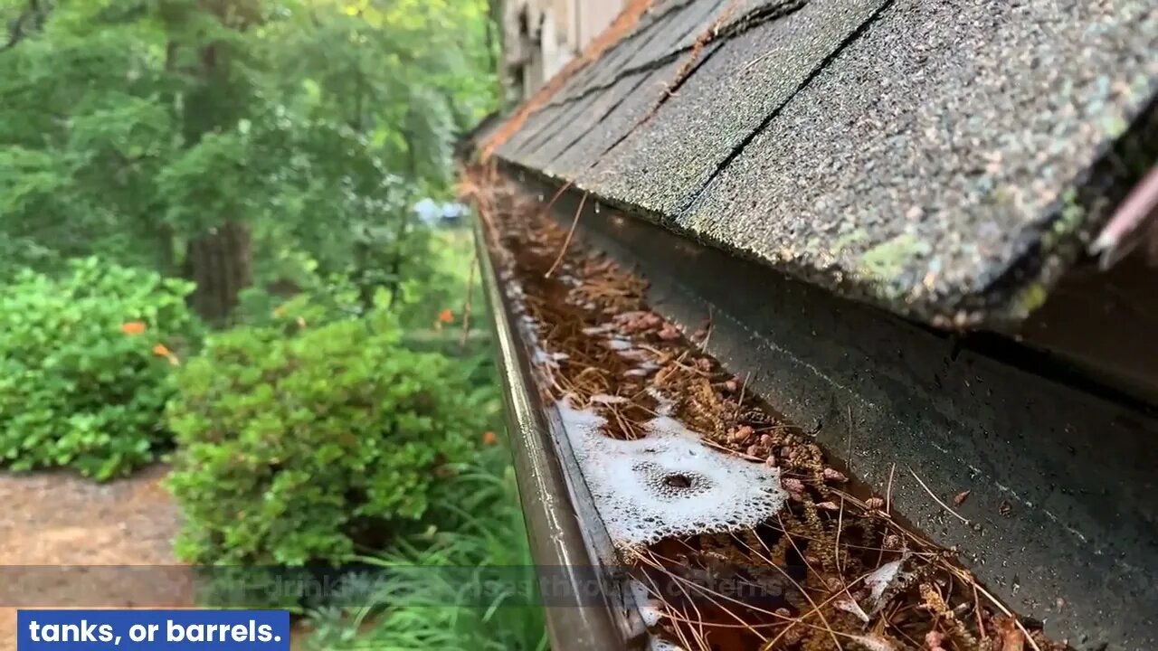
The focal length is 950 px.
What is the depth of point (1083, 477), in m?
1.17
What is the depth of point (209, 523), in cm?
373.0
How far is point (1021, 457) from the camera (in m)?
1.21
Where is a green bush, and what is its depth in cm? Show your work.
Pixel: (310, 440)
Edge pixels: (172, 486), (472, 391)
Size in pixels = √((472 − 172)² + (486 − 391)²) = 315 px
Physical size ≈ 127.3 cm
Depth = focal length × physical size / size in pixels = 950 × 127.3 / 315 = 383.9 cm
